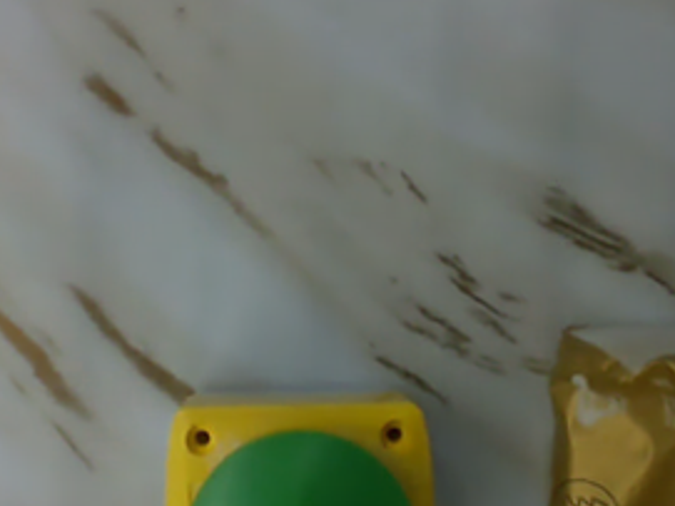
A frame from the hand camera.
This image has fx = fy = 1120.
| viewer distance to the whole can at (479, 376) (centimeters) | No whole can in view |
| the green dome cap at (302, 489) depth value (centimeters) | 27.2 |
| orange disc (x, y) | Not in view |
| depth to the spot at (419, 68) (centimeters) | 38.1 |
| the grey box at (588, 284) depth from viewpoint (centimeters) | Not in the image |
